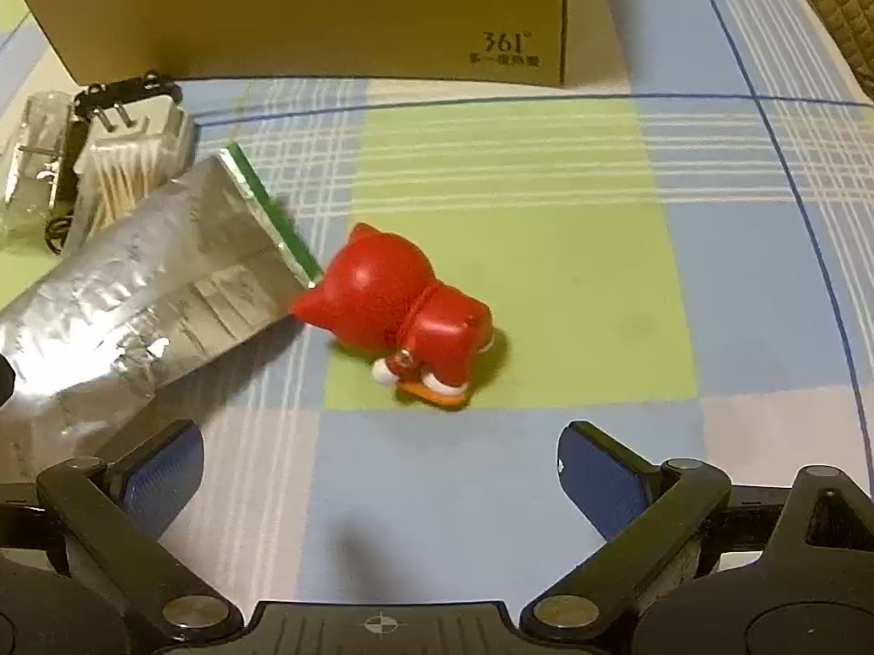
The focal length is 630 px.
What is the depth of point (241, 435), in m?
0.237
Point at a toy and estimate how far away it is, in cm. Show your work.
Position in the image: (379, 298)
Edges: (331, 261), (470, 372)
Size in pixels = √((470 − 331)² + (372 − 261)²) = 178 px
Physical size ≈ 6.4 cm
Depth = focal length × physical size / size in pixels = 630 × 6.4 / 178 = 22.7 cm
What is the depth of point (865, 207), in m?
0.244
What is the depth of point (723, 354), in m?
0.221
